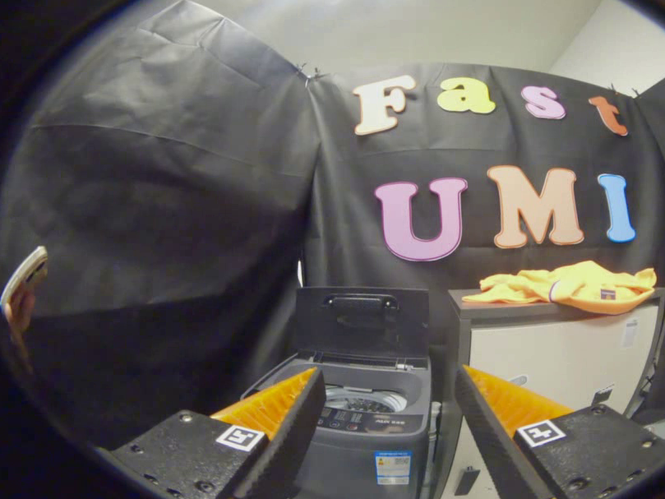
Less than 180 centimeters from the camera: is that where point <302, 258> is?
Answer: Yep.
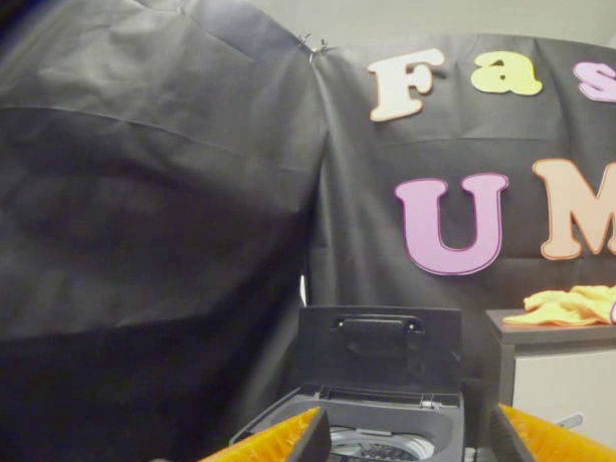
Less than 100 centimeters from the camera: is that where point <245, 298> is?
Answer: Yep.
